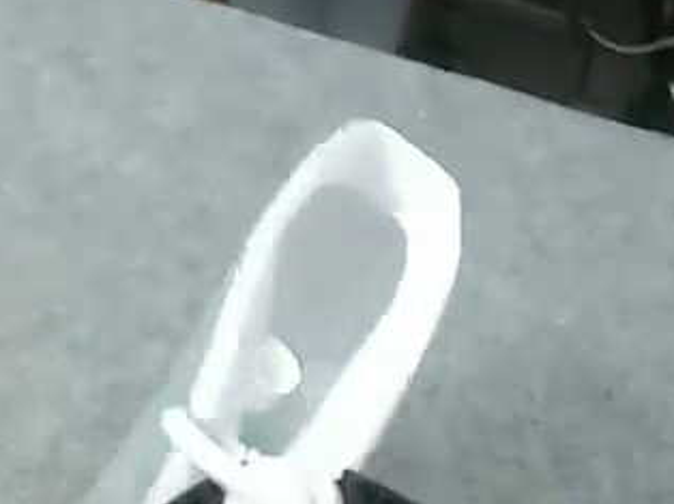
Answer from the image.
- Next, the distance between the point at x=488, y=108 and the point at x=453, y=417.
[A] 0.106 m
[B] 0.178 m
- B
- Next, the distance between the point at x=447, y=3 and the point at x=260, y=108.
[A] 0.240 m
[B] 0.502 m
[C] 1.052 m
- C
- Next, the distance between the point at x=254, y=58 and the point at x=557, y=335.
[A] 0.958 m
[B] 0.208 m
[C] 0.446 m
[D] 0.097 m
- B
